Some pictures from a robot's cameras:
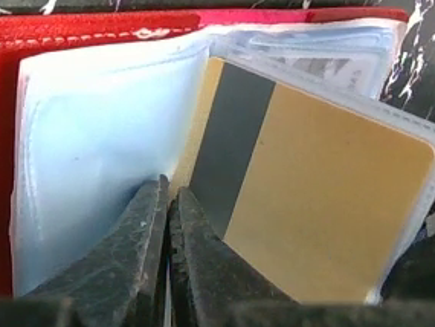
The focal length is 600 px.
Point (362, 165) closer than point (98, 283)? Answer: Nope
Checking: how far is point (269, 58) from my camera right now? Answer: 138 millimetres
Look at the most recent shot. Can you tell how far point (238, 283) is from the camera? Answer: 87 millimetres
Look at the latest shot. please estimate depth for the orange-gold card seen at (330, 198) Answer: 133 millimetres
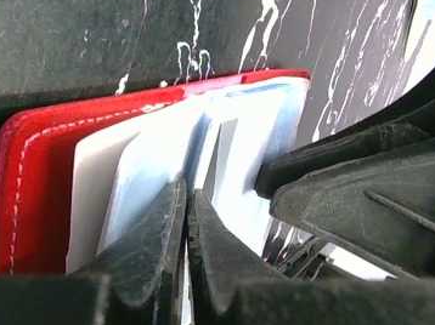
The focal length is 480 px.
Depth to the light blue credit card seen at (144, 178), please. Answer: 132 millimetres
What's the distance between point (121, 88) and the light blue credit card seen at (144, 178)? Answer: 29 millimetres
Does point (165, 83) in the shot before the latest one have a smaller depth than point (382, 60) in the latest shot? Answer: Yep
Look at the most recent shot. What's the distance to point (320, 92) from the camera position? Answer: 276 millimetres
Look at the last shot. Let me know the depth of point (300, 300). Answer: 34 millimetres
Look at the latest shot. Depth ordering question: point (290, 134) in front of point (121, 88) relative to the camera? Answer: Nope
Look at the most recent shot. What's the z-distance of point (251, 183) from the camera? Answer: 197 millimetres
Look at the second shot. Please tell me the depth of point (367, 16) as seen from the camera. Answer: 303 millimetres
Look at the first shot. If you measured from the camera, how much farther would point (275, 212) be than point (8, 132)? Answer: 39 millimetres
